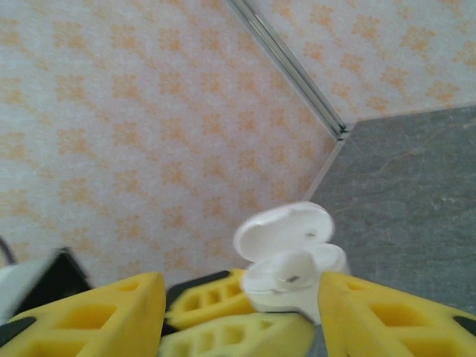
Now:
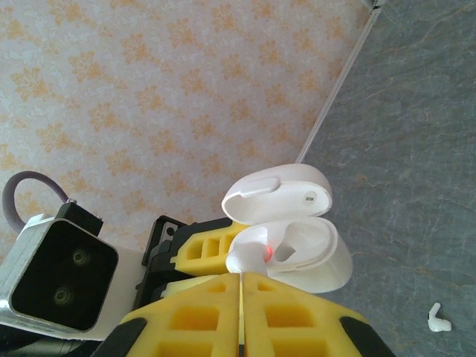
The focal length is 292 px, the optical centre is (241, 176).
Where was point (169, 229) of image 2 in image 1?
moved
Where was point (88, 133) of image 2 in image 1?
[52, 205]
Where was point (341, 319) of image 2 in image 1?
on the gripper
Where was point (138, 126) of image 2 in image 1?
[108, 206]
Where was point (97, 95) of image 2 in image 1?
[74, 169]
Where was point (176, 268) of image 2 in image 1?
moved
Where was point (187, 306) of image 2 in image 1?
on the gripper
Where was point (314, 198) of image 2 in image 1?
moved
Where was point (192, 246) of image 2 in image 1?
moved
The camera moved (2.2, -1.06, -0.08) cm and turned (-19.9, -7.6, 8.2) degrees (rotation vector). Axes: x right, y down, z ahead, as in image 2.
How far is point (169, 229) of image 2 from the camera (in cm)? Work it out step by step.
In image 1: it moved, so can't triangulate
Estimated depth ≈ 20.0 cm
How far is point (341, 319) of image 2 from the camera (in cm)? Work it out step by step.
In image 1: it moves with the camera, so can't triangulate
Estimated depth ≈ 6.2 cm
